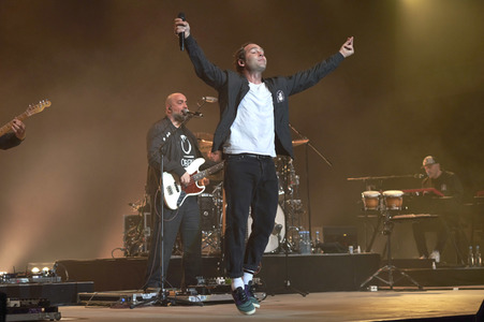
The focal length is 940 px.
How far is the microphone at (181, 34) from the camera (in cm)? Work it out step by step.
Opposite edges: (181, 12), (182, 51)
True size parallel to the image plane ≈ 26.2 cm
Apparent size = √((182 - 181)² + (51 - 12)²) = 39 px
Distance = focal length × true size / apparent size = 940 × 26.2 / 39 = 631.5 cm
